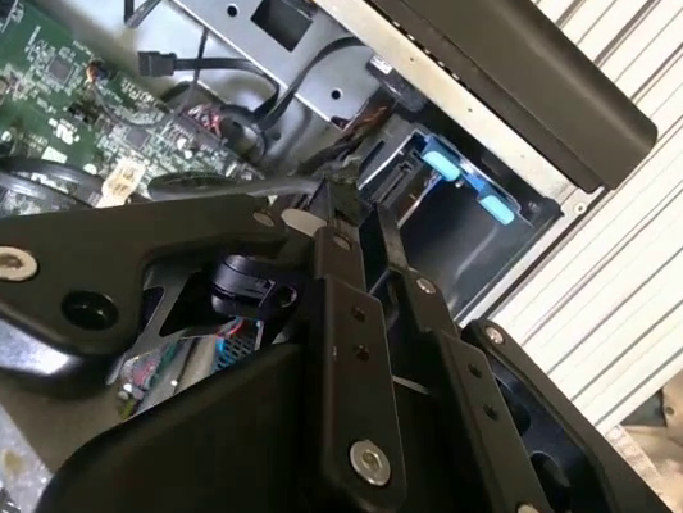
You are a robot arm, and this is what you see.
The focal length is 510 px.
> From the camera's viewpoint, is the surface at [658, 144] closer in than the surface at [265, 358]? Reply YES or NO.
NO
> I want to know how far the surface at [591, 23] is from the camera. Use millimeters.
330
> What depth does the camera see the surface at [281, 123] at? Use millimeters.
336
